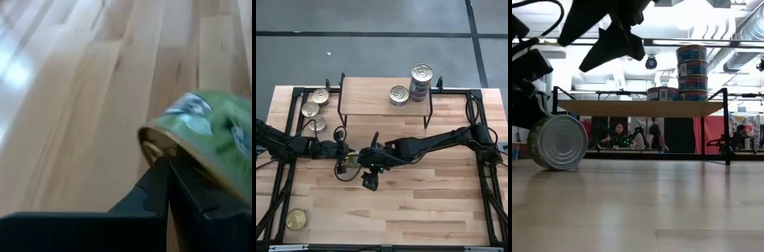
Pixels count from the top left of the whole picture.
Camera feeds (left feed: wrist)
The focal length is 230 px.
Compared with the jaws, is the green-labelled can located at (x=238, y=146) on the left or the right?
right
